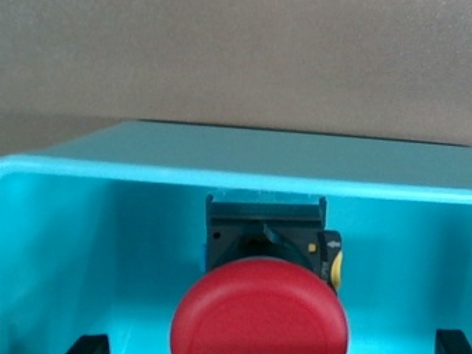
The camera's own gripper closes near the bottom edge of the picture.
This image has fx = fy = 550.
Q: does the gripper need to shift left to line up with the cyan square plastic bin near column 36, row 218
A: Yes.
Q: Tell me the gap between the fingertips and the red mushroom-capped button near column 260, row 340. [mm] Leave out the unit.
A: 52
